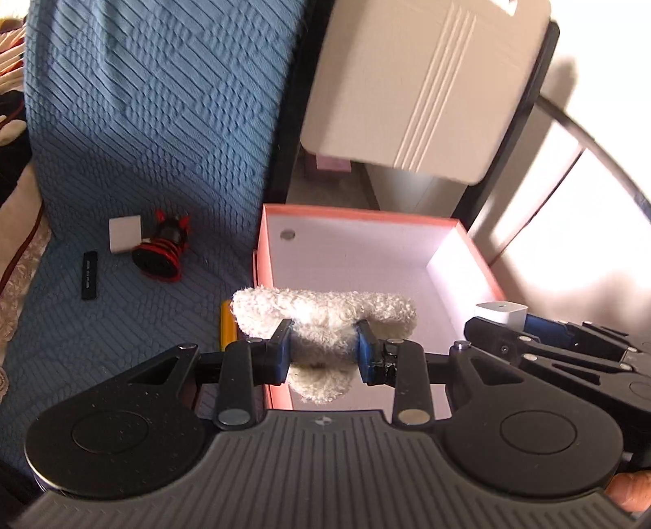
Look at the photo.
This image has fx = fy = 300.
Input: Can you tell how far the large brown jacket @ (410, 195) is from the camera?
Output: Not in the image
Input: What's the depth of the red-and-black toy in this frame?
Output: Around 33.4 cm
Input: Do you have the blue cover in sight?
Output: Yes
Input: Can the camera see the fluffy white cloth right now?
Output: Yes
